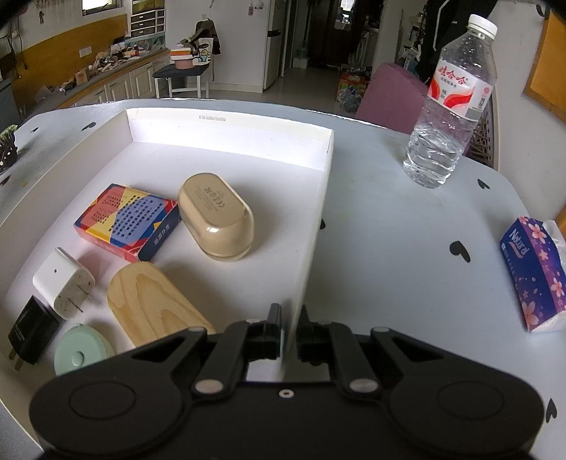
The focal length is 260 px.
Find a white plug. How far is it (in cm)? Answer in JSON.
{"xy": [77, 285], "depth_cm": 13.8}
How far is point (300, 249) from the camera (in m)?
0.201
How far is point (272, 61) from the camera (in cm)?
219.0
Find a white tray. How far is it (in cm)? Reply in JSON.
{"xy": [276, 162], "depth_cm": 27.1}
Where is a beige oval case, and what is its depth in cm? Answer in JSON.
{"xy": [219, 219], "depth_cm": 16.1}
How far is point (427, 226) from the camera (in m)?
0.237
